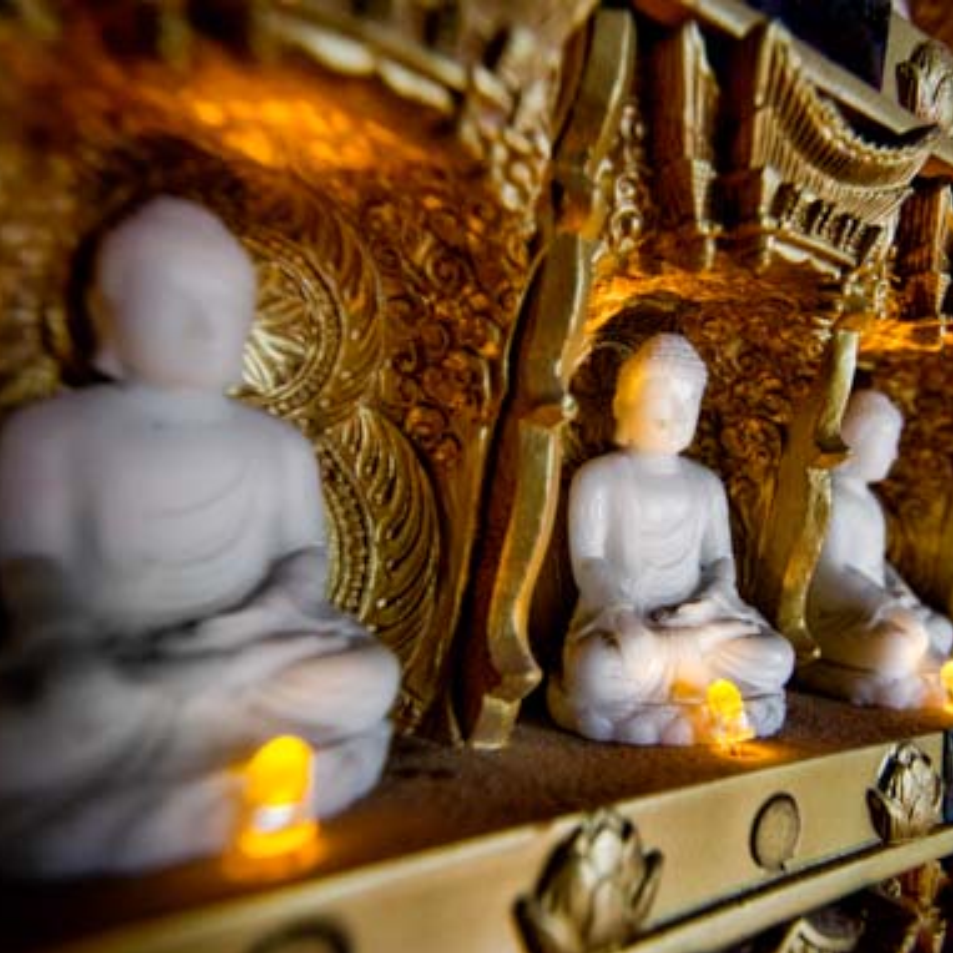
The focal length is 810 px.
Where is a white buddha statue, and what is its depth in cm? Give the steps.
Pixel: (158, 592)
Opposite edges: (123, 871), (193, 203)
Size in the image = √((193 − 123)² + (871 − 203)²) = 672 px
Physical size ≈ 15.7 cm
Distance from the camera = focal length × physical size ÷ size in the image = 810 × 15.7 ÷ 672 = 18.9 cm
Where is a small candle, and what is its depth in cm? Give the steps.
Pixel: (278, 799)
Opposite edges: (268, 856), (288, 737)
Size in the image = √((288 − 268)² + (856 − 737)²) = 121 px
Physical size ≈ 2.6 cm
Distance from the camera = focal length × physical size ÷ size in the image = 810 × 2.6 ÷ 121 = 17.4 cm
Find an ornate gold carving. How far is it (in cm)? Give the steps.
Pixel: (527, 490)
Opposite edges: (487, 744), (567, 235)
Size in the image = √((567 − 487)² + (744 − 235)²) = 515 px
Physical size ≈ 14.9 cm
Distance from the camera = focal length × physical size ÷ size in the image = 810 × 14.9 ÷ 515 = 23.4 cm
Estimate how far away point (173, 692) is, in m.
0.171
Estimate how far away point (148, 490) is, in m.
0.195
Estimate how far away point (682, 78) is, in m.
0.219
